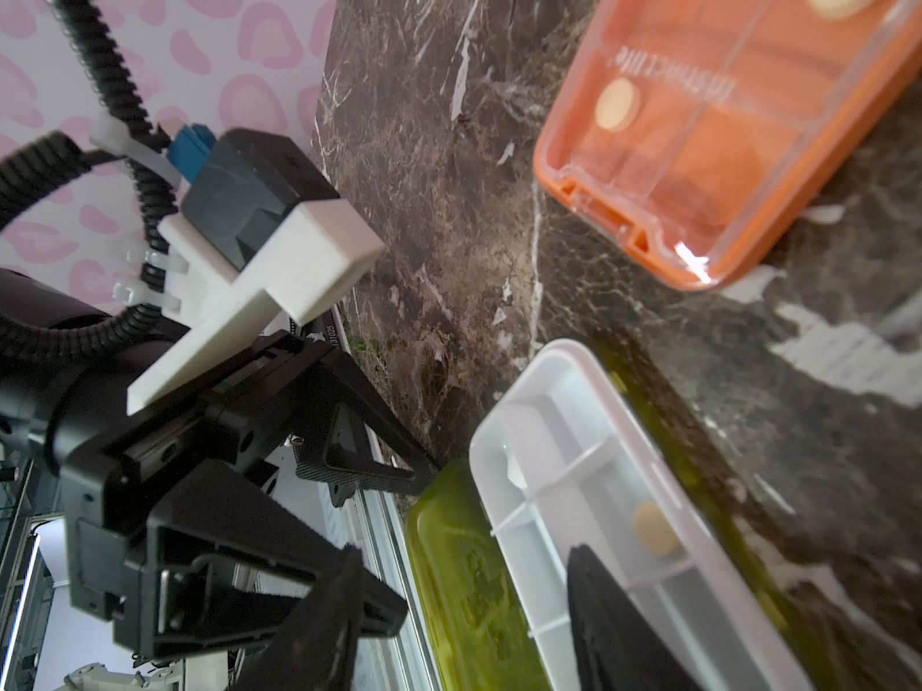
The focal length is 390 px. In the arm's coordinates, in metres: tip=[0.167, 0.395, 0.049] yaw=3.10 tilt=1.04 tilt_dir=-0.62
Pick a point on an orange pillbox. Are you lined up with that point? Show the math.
Orange pillbox: pixel (751, 131)
Going straight down, the gripper lands at: (538, 540)
Error right in the picture ≈ 0.049 m
Error up in the picture ≈ 0.091 m
Picture right, in the arm's axes = (cos(yaw), sin(yaw)) = (cos(3.10), sin(3.10)) = (-0.999, 0.042)
Picture up, in the arm's axes = (-sin(yaw), cos(yaw)) = (-0.042, -0.999)
Move = error right · picture right + error up · picture up = 0.049 · (-0.999, 0.042) + 0.091 · (-0.042, -0.999) = (-0.053, -0.089) m
Goal = tip + move = (0.167, 0.395) + (-0.053, -0.089) = (0.114, 0.306) m
Distance to move = √((-0.053)² + (-0.089)²) = 0.104 m
Lined up (within 0.02 m)? 0.104 ≥ 0.02, so no
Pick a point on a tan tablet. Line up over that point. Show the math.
Tan tablet: pixel (656, 530)
Going straight down, the gripper lands at: (538, 540)
Error right in the picture ≈ 0.023 m
Error up in the picture ≈ 0.006 m
Picture right, in the arm's axes = (cos(yaw), sin(yaw)) = (cos(3.10), sin(3.10)) = (-0.999, 0.042)
Picture up, in the arm's axes = (-sin(yaw), cos(yaw)) = (-0.042, -0.999)
Move = error right · picture right + error up · picture up = 0.023 · (-0.999, 0.042) + 0.006 · (-0.042, -0.999) = (-0.023, -0.005) m
Goal = tip + move = (0.167, 0.395) + (-0.023, -0.005) = (0.144, 0.390) m
Distance to move = √((-0.023)² + (-0.005)²) = 0.024 m
Already lined up (within 0.02 m)? 0.024 ≥ 0.02, so no
